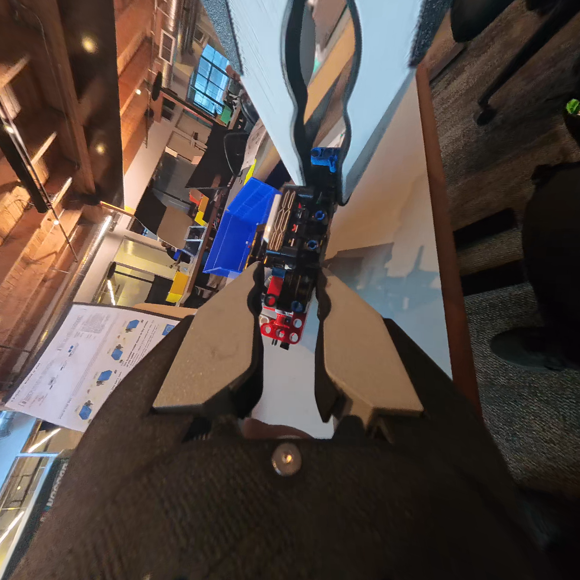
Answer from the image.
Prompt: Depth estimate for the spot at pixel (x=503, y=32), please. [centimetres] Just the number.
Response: 100.3

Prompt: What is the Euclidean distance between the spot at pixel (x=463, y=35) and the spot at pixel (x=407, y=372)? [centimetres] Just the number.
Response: 98.5

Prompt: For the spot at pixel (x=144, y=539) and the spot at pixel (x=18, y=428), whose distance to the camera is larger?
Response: spot at pixel (x=18, y=428)

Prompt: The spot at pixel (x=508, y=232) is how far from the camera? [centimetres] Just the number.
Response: 76.4

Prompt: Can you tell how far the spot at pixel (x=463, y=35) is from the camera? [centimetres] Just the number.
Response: 63.6

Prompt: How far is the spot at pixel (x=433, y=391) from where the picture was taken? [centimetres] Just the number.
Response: 6.7

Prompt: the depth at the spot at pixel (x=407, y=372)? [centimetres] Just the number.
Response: 7.2

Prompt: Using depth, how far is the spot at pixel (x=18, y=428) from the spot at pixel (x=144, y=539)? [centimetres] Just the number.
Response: 743.7

